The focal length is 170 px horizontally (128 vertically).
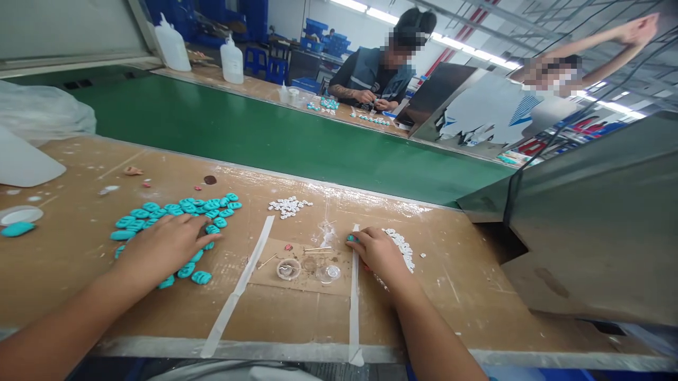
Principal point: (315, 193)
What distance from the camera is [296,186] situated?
1.424 ft

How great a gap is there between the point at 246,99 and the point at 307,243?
96.6 cm

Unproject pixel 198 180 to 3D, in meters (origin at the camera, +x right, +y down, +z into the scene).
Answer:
(-0.255, -0.038, 0.367)

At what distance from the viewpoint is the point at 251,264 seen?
281 mm

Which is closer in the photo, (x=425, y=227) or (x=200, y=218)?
(x=200, y=218)

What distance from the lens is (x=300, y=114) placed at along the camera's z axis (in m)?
0.83

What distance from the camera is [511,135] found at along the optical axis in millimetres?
895

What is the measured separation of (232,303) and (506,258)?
67.4cm

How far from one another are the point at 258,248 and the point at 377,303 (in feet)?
0.80

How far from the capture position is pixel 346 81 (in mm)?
1000

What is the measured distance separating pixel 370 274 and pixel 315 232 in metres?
0.15

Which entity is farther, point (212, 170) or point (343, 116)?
point (343, 116)

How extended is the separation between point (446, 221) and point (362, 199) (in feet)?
0.91

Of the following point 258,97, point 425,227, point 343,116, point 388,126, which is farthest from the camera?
point 388,126

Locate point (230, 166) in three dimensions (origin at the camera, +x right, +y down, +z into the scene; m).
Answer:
(-0.213, -0.090, 0.422)

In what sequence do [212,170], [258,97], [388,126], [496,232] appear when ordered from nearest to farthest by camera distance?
[212,170] → [496,232] → [258,97] → [388,126]

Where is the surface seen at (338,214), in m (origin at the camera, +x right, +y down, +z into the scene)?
(0.055, 0.070, 0.404)

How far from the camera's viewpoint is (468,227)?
509mm

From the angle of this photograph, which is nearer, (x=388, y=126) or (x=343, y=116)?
(x=343, y=116)

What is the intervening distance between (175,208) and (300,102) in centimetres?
80.8

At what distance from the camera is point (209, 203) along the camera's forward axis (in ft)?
1.04

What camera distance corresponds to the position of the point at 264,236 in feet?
1.05

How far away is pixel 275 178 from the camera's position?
436 mm
